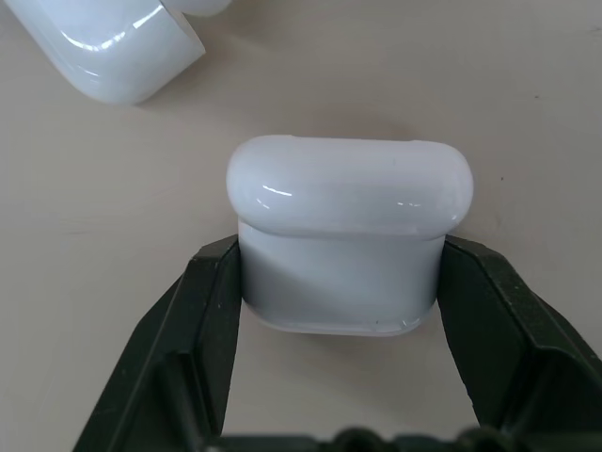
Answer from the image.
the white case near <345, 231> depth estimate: 3.0 inches
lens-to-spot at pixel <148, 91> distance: 3.4 inches
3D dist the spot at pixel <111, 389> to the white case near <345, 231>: 2.0 inches
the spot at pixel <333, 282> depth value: 3.3 inches
